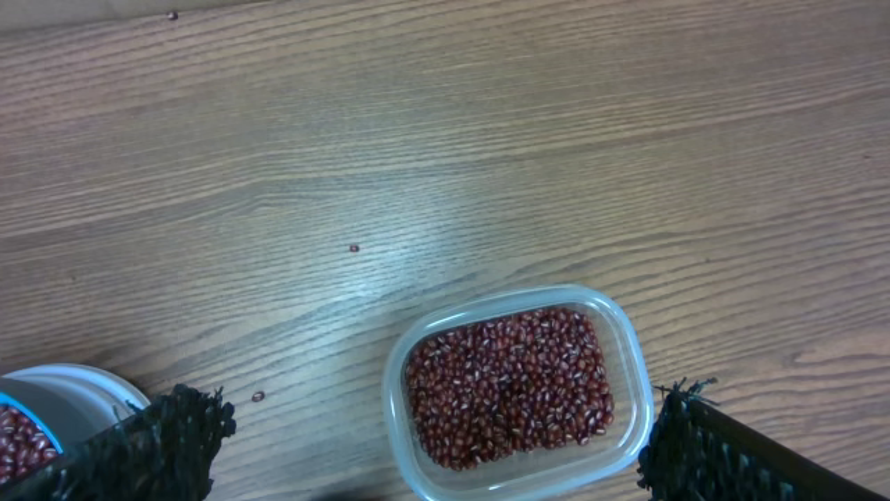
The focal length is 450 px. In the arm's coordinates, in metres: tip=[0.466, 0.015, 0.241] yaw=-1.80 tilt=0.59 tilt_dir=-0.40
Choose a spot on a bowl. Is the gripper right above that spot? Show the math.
Bowl: at (533, 475)
Spot straight below the gripper: (408, 350)
Error right in the picture ≈ 0.077 m
Error up in the picture ≈ -0.075 m
Picture right, in the arm's axes = (cos(yaw), sin(yaw)) = (cos(-1.80), sin(-1.80)) = (-0.227, -0.974)
Picture up, in the arm's axes = (-sin(yaw), cos(yaw)) = (0.974, -0.227)
Move = error right × picture right + error up × picture up = 0.077 × (-0.227, -0.974) + (-0.075) × (0.974, -0.227) = (-0.091, -0.058) m
Goal = tip + move = (0.466, 0.015) + (-0.091, -0.058) = (0.375, -0.043) m
Length of the move = √((-0.091)² + (-0.058)²) = 0.108 m
Lined up (within 0.02 m)? 0.108 ≥ 0.02, so no
